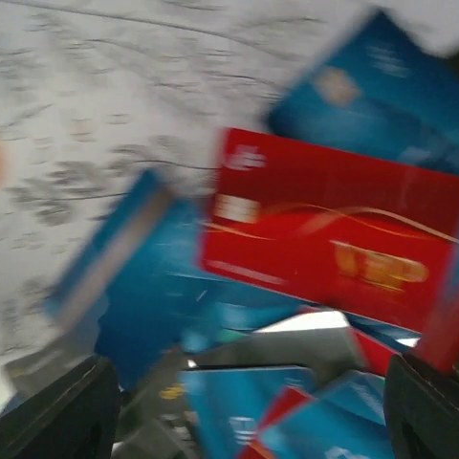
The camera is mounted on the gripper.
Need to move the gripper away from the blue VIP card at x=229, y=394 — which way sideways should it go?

Right.

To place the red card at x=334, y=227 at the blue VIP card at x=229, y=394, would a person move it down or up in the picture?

Down.

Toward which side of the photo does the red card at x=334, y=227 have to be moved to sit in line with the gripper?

Left.

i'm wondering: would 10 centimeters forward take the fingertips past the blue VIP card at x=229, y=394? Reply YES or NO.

YES.

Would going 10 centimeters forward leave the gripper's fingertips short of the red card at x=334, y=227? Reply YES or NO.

NO.

